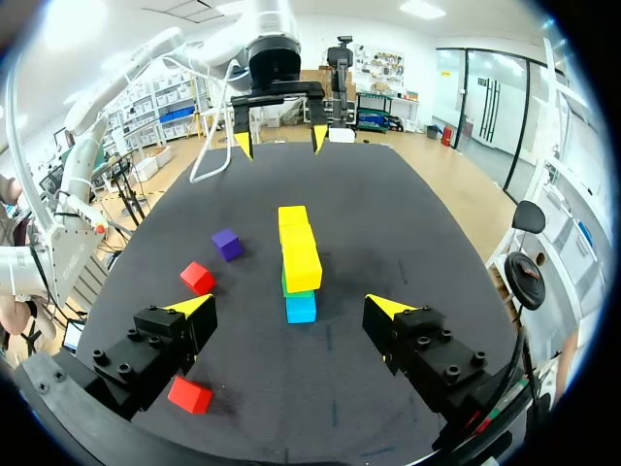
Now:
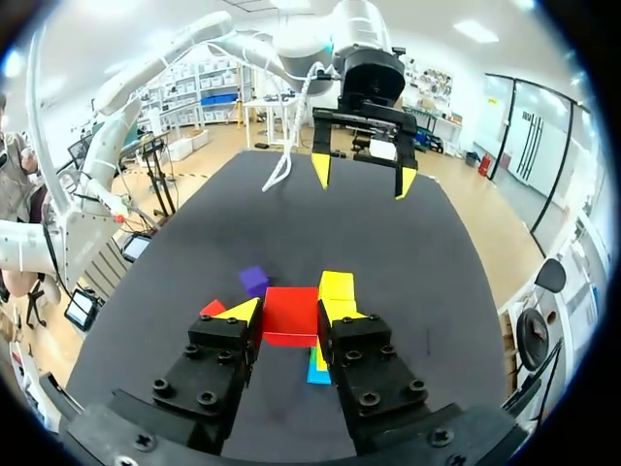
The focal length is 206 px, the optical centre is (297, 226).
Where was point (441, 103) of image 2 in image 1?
[394, 83]
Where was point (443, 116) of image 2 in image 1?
[399, 95]
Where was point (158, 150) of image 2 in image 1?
[126, 171]
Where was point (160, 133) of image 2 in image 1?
[126, 152]
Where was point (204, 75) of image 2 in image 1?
[159, 92]
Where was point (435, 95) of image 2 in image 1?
[387, 77]
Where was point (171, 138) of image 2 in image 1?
[136, 159]
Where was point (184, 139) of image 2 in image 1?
[149, 158]
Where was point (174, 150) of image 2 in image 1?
[141, 171]
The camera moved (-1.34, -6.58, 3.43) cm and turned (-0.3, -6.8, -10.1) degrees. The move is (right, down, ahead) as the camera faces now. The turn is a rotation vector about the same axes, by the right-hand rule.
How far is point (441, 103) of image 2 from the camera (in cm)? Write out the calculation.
In image 1: (394, 83)
Lens distortion: too large to triangulate
Depth by eye ≈ 275.8 cm
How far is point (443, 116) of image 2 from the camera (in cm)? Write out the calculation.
In image 1: (399, 95)
Lens distortion: too large to triangulate
Depth by eye ≈ 289.5 cm
